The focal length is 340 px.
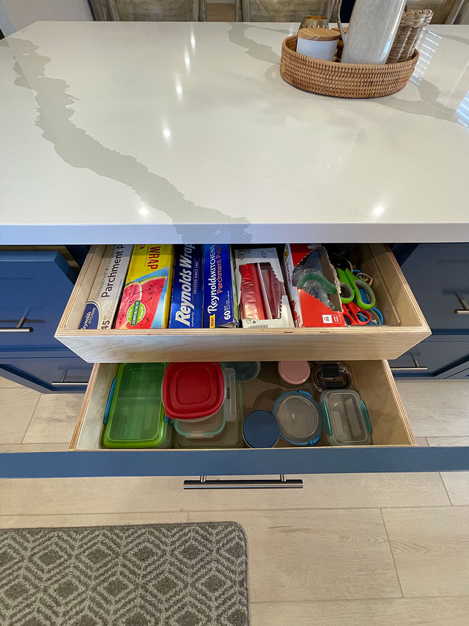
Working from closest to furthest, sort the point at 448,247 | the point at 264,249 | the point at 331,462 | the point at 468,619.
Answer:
the point at 331,462 → the point at 448,247 → the point at 264,249 → the point at 468,619

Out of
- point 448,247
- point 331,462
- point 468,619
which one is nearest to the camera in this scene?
point 331,462

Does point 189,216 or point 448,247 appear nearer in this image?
point 189,216

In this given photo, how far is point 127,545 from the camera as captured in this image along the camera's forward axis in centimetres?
96

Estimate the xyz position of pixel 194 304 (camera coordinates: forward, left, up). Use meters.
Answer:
(0.63, 0.07, 0.02)

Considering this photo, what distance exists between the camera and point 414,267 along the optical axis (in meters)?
0.64

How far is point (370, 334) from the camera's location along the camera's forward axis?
0.56 m

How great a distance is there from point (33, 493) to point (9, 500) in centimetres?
7

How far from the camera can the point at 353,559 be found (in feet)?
3.10

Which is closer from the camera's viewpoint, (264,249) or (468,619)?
(264,249)

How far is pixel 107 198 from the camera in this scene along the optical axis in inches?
20.3

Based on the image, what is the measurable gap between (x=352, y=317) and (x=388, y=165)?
272mm

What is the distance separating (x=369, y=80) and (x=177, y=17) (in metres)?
1.10

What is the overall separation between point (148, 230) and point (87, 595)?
1.00 metres

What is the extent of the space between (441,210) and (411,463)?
377 millimetres

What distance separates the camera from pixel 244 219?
50cm

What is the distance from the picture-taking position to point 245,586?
909 millimetres

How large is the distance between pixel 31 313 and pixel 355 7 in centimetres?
88

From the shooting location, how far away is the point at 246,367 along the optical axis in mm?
858

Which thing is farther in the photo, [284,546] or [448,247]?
[284,546]

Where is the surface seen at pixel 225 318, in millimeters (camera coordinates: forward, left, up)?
(597, 15, -10)

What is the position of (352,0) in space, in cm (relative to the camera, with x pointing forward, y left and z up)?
(188, -66, 174)

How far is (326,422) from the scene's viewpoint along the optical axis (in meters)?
0.79
